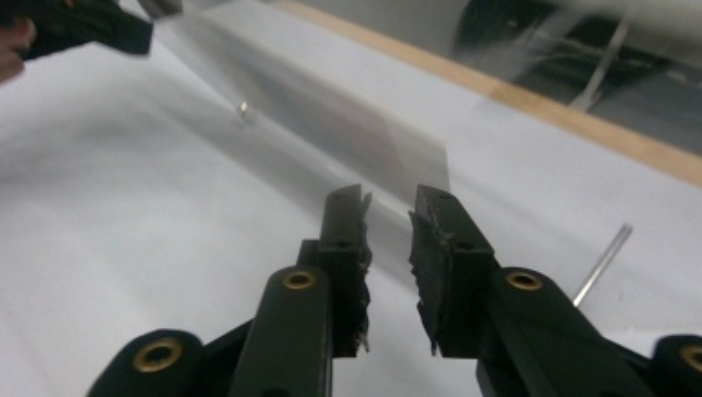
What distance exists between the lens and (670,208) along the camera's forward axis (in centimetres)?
31.5

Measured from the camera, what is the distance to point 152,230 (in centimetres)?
28.0

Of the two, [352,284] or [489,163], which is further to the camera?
[489,163]

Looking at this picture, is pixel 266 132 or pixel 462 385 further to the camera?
pixel 266 132

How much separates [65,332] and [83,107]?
0.828ft

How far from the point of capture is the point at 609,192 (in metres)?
0.326

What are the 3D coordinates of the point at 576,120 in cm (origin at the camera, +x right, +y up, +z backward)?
(24.9, 8.7, -43.3)

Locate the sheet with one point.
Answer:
[347,121]

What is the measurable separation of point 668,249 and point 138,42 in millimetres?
386

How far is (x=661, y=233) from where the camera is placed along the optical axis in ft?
0.972

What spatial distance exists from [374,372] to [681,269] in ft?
0.755

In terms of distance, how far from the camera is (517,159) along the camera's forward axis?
1.155 ft

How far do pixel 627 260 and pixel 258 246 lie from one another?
26.0 centimetres

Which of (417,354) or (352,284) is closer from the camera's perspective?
(352,284)

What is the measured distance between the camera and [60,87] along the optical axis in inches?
16.01

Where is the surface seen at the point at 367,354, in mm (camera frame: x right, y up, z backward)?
(9, -89, -223)

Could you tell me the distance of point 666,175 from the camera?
1.130 ft

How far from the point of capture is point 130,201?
0.981 ft
